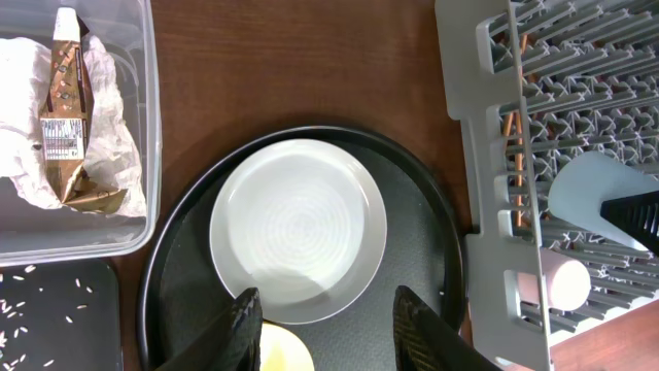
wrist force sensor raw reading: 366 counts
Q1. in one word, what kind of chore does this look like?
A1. dishes

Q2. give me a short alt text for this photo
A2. white plate on a round black tray beside a dish rack

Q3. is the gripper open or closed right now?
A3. it's open, with a gap between the two dark fingers.

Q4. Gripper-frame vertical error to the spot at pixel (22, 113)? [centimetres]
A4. Moving 1.3 centimetres up aligns it.

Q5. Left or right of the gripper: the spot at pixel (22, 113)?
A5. Left, as far as I can tell.

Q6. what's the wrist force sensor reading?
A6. 366 counts

